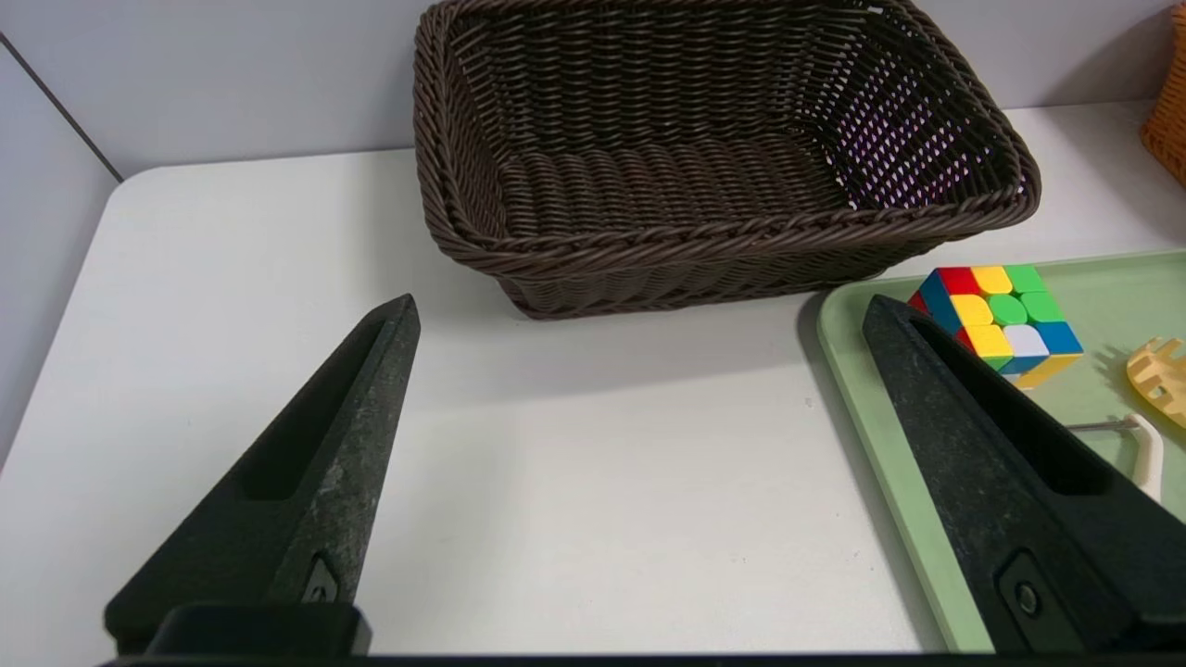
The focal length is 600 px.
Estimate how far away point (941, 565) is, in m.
0.276
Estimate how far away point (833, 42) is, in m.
0.388
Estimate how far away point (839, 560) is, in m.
0.283
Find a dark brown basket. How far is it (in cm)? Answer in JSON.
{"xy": [689, 151], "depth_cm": 41.9}
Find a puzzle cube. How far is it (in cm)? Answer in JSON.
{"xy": [990, 302], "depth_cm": 29.7}
